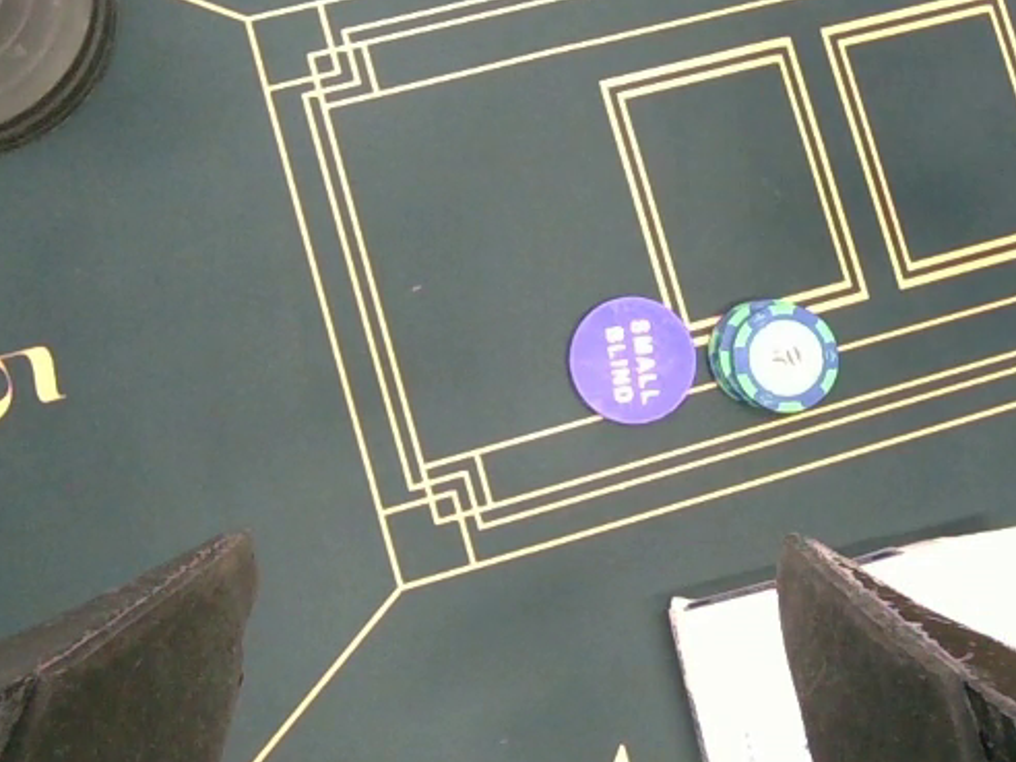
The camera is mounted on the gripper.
Input: Was the camera aimed too far left to have the deck centred? Return JSON.
Output: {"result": "yes"}
Input: Which side edge of the image is the deck not close to, left or right? Return JSON.
Output: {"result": "left"}
Input: Moving your eyes downward from the top of the picture, which do you hit first: the navy disc or the deck? Return JSON.
Output: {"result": "the navy disc"}
